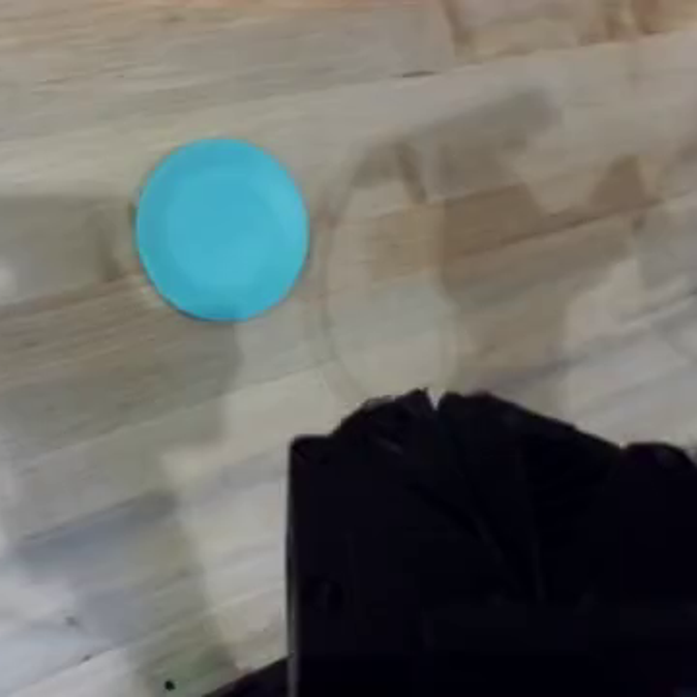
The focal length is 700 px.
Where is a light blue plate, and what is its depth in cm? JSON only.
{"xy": [221, 210], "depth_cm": 45.2}
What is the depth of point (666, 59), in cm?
58.5
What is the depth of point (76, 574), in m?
0.443
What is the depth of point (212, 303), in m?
0.453
